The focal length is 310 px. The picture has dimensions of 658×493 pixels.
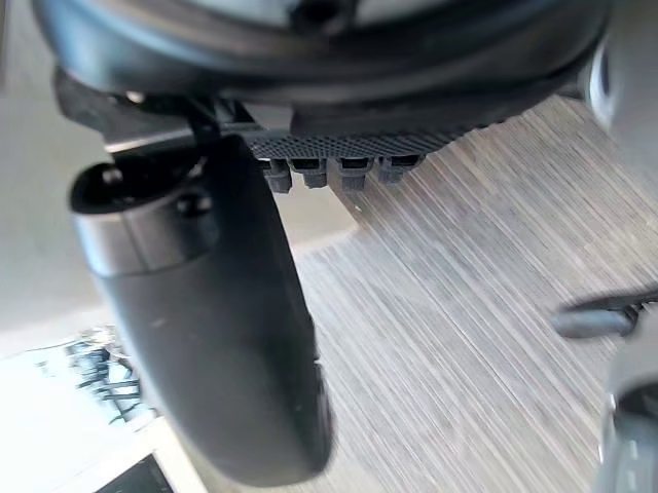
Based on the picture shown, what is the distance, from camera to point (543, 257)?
1.762 ft

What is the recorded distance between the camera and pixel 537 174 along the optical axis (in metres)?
0.516

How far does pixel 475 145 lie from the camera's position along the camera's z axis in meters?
0.557

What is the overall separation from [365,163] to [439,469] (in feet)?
2.901

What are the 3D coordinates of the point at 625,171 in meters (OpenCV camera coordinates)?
(0.431, -0.120, 0.454)

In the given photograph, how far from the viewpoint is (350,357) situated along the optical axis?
0.834 metres

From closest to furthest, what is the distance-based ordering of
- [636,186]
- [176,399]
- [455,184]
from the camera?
1. [176,399]
2. [636,186]
3. [455,184]

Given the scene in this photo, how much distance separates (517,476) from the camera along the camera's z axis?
2.119 feet

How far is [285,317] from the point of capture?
0.204ft

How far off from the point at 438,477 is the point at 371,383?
10.43 inches

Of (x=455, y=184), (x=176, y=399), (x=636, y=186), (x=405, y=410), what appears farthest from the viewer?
(x=405, y=410)

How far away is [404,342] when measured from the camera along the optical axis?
73.1cm

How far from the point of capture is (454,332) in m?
0.656

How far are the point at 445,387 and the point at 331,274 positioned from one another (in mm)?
373

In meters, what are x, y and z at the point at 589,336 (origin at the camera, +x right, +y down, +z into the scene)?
(0.430, 0.143, 0.521)

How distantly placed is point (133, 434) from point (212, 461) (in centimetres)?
188.0

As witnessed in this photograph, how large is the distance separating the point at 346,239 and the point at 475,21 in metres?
0.711

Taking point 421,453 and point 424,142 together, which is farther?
point 421,453

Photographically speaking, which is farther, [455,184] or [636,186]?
[455,184]

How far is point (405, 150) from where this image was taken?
8.6cm

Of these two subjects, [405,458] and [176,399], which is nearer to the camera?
[176,399]

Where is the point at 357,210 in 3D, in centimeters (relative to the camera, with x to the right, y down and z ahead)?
(5.1, -9.6, 71.5)

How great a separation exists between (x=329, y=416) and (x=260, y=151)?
7.5 centimetres
